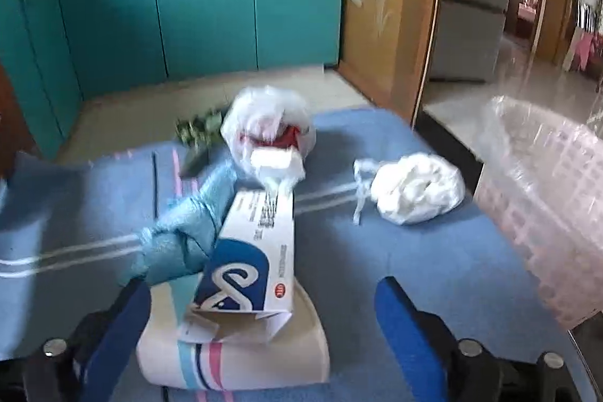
In terms of distance from the camera, is the white plastic bag at <261, 115> closer or farther than the toothpaste box at <243, 295>?
=> Farther
For moving the toothpaste box at <243, 295> to the white plastic bag at <261, 115>, state the direction in the image: up or down.
=> Up
Is the white plastic bag at <261, 115> too wide to fit between gripper fingers that open to 2 in?
=> Yes
